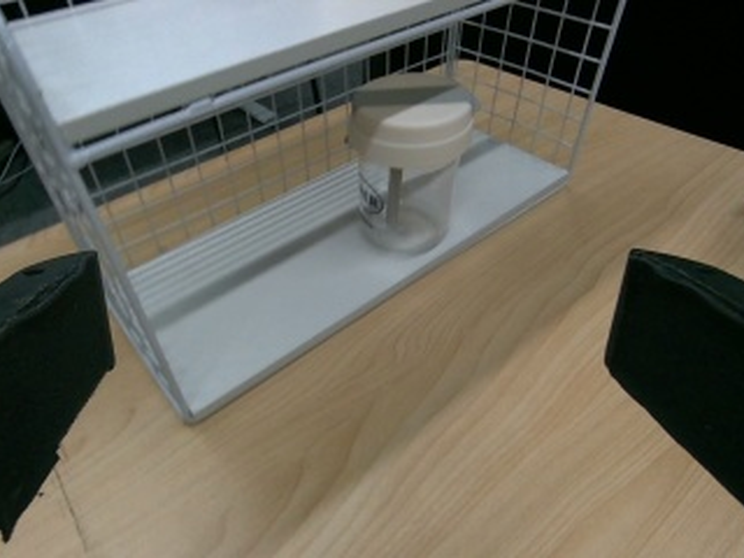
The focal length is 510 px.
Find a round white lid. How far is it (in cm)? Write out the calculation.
Location: (410, 108)
Opposite edges: (349, 120), (470, 120)
Apparent size = 470 - 349 = 121 px
Real size ≈ 7.7 cm
Distance = focal length × real size / apparent size = 510 × 7.7 / 121 = 32.5 cm
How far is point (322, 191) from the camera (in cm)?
46.3
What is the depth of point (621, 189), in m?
0.469
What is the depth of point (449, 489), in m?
0.275
